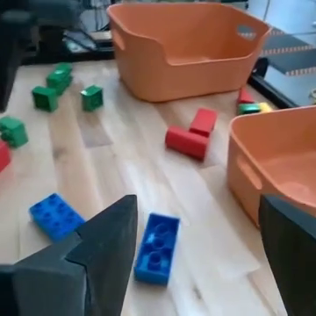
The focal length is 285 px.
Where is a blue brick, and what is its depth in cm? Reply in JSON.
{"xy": [158, 246], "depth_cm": 27.2}
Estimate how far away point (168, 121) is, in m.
0.467
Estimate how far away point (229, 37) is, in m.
0.616
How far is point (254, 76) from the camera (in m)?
0.598
